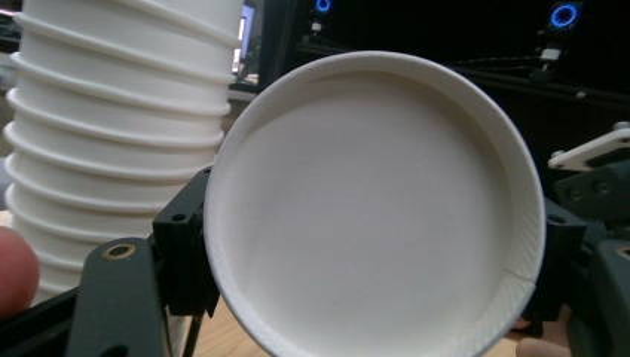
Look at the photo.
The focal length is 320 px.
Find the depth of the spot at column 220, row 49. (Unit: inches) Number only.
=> 5.5
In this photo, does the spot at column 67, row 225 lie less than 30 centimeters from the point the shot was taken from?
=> yep
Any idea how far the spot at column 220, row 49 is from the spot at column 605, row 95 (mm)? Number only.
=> 1090
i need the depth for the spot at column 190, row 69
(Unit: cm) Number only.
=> 12.8
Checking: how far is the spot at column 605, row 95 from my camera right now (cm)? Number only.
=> 84.9
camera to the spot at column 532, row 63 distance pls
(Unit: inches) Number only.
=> 38.6
